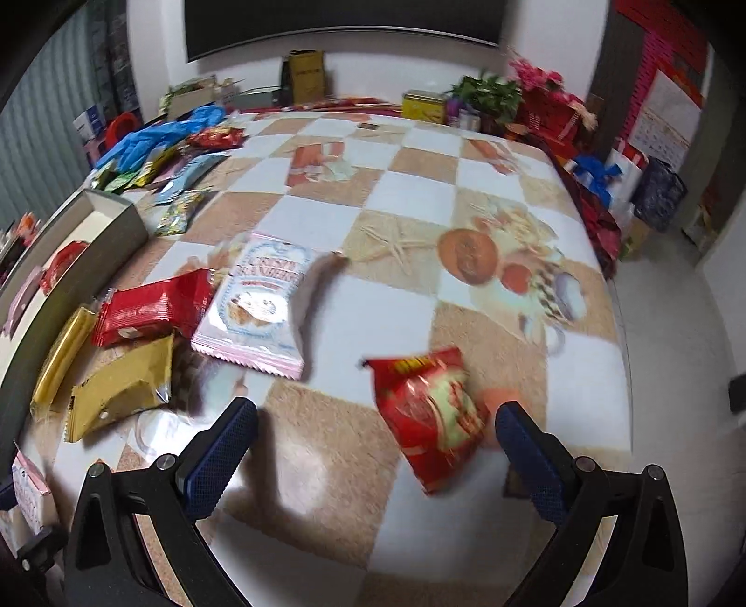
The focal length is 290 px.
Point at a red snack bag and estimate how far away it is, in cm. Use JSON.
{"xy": [433, 420], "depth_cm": 8.1}
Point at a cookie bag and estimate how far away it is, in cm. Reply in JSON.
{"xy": [252, 323], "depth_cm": 11.9}
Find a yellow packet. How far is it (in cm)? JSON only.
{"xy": [133, 384], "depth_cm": 9.2}
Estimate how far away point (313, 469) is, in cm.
10.0
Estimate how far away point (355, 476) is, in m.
0.099
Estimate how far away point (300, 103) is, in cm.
106.9
